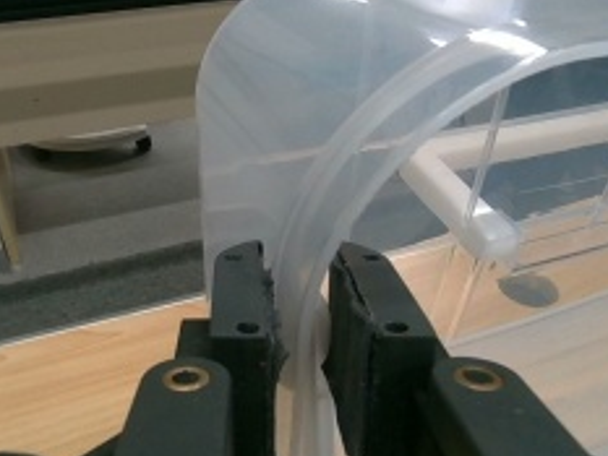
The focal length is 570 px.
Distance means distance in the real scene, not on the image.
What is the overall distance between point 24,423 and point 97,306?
99.8 cm

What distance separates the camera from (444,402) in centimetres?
7.1

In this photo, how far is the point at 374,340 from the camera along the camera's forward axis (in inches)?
3.16

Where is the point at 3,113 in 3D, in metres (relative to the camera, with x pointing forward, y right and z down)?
(1.207, -0.670, -0.257)

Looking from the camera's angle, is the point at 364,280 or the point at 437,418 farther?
the point at 364,280

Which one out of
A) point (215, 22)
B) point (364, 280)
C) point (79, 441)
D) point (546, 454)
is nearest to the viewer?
point (546, 454)

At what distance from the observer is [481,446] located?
0.203 feet

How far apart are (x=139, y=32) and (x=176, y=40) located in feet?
0.283

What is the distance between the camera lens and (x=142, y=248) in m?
1.481

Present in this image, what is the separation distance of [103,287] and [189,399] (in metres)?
1.371

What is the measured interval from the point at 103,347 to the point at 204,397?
37.2 cm

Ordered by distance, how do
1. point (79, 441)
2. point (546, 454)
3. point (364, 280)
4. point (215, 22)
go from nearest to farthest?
point (546, 454), point (364, 280), point (79, 441), point (215, 22)

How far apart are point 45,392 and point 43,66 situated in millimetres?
1029

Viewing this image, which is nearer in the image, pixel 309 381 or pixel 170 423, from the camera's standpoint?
pixel 170 423

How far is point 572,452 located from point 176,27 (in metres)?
1.351

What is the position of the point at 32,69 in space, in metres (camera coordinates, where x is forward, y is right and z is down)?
(1.188, -0.591, -0.347)

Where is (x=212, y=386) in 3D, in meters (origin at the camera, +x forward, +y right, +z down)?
(0.070, -0.012, 0.020)

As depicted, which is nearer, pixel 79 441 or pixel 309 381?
pixel 309 381

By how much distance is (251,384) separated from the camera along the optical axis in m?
0.081

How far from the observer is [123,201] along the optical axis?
165.4 centimetres

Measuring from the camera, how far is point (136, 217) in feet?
5.247

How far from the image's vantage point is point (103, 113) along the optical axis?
130.8 cm

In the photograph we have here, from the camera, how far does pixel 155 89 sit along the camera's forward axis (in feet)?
4.378
